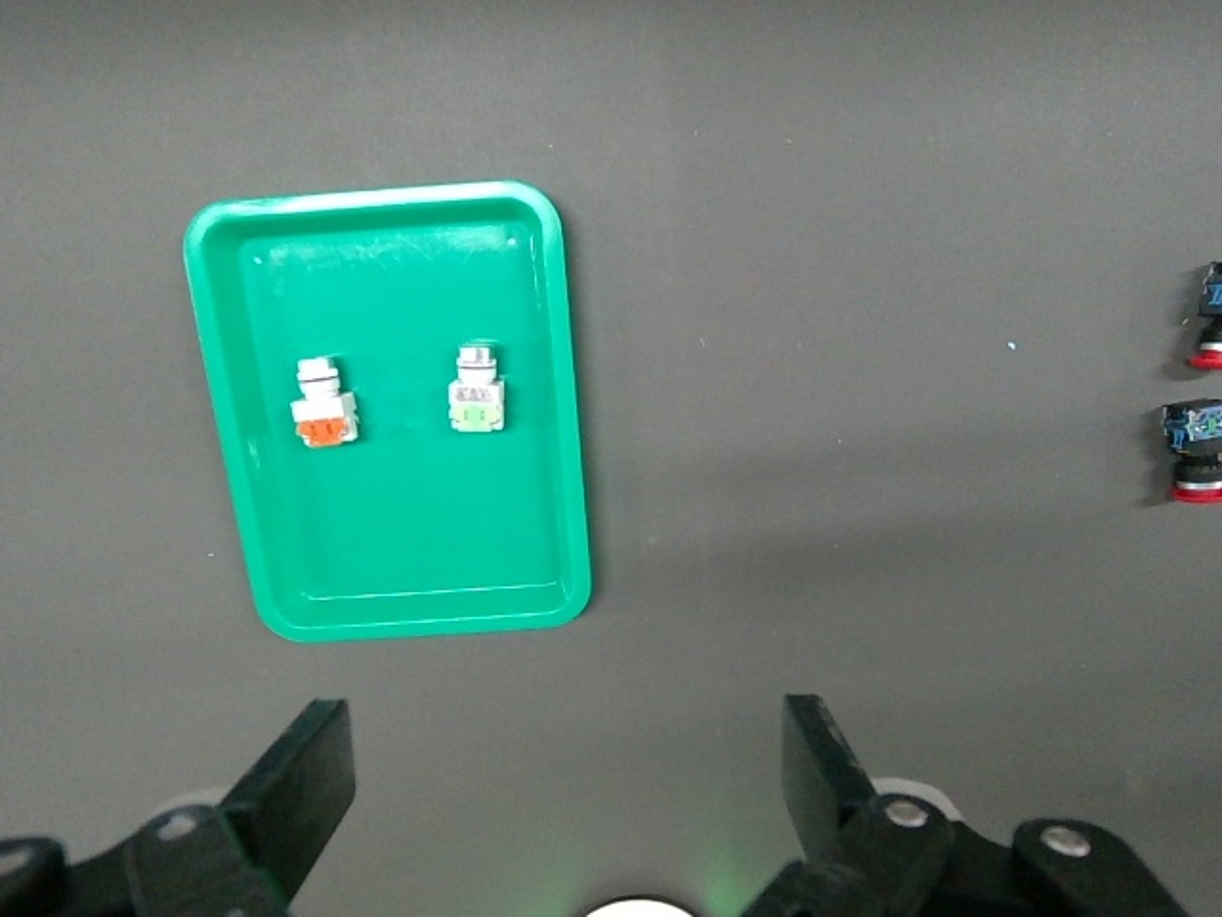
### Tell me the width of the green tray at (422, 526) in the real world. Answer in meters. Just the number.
0.263

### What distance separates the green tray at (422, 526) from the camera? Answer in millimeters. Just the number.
589

